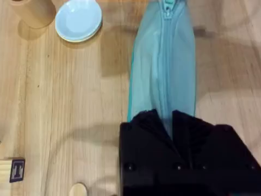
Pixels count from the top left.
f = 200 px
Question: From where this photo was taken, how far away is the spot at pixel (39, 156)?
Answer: ~27.6 cm.

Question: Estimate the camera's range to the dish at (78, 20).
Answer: ~32.2 cm.

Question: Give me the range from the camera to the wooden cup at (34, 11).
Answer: ~30.1 cm.

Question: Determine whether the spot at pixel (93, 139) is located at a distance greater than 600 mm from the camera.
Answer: Nope.

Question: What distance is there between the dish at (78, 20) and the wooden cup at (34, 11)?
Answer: ~6.9 cm.

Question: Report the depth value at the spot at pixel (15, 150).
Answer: ~28.1 cm.

